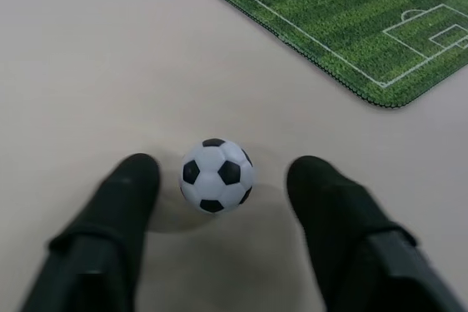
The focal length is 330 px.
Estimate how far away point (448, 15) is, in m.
0.197
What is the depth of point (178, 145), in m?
0.114
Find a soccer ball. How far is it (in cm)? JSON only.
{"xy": [216, 168], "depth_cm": 9.5}
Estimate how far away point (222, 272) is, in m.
0.089
